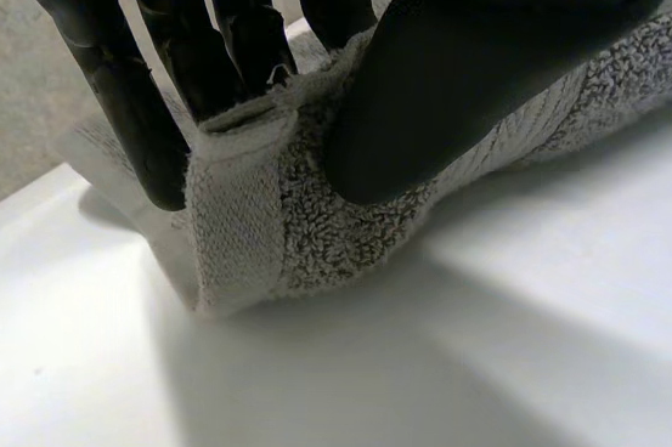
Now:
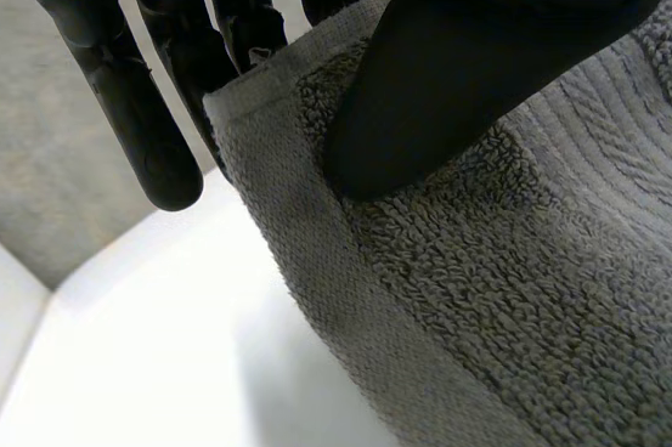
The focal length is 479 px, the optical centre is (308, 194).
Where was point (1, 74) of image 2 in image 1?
out of view
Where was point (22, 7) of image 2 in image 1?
out of view
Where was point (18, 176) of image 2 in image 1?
out of view
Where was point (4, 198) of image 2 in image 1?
out of view
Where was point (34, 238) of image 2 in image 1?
out of view
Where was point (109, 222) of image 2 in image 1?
out of view
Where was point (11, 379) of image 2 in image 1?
out of view
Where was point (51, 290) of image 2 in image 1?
out of view
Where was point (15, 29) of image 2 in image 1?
out of view
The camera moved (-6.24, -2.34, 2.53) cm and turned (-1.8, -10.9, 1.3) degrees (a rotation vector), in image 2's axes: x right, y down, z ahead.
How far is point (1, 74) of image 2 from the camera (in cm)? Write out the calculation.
Same point in image 1: out of view, so can't triangulate
Estimated depth ≈ 51.0 cm
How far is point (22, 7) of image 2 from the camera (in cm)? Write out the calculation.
Same point in image 1: out of view, so can't triangulate
Estimated depth ≈ 49.9 cm
